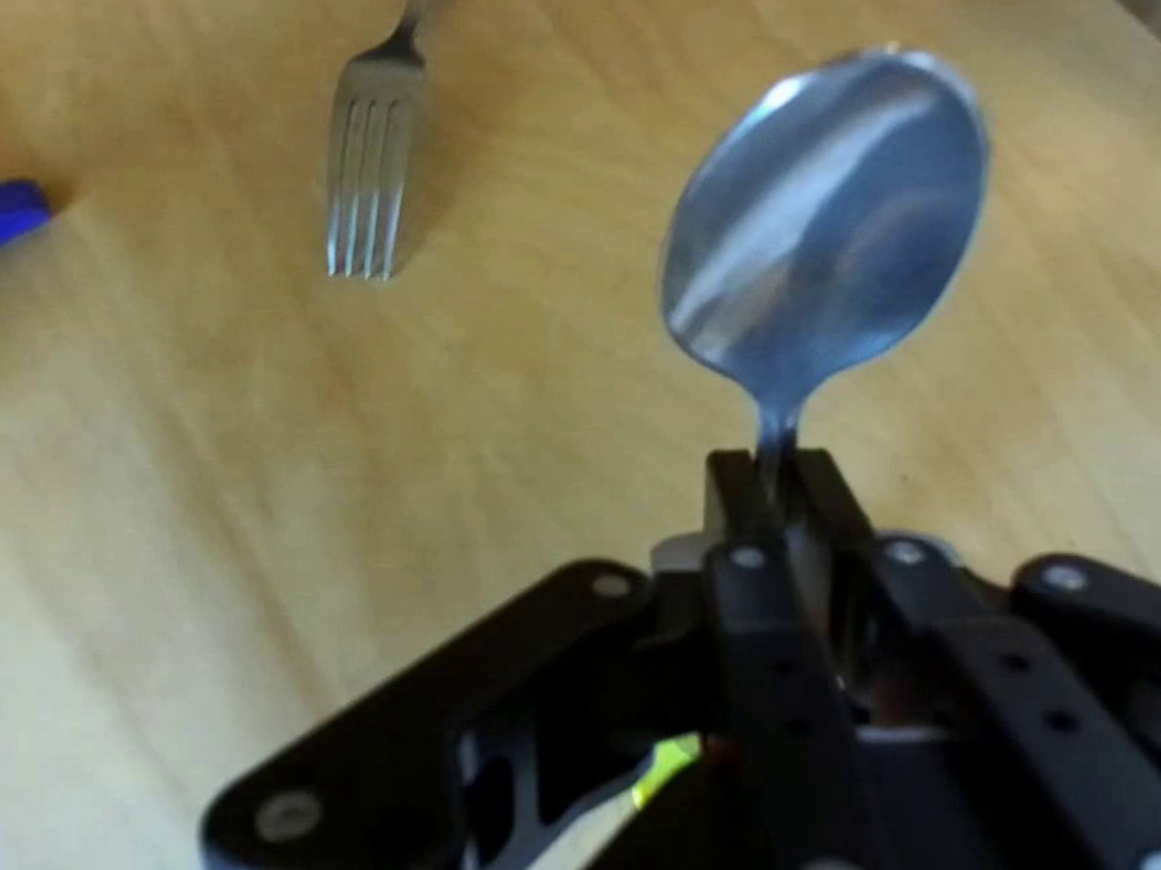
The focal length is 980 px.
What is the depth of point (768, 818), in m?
0.076
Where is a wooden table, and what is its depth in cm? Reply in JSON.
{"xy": [207, 444], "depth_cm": 30.4}
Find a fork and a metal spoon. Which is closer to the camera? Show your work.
Fork: pixel (373, 152), depth: about 31.0 cm
Metal spoon: pixel (825, 211), depth: about 13.9 cm
Compare the depths: 13.9 < 31.0
Answer: metal spoon
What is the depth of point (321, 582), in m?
0.284
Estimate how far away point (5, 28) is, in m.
0.367
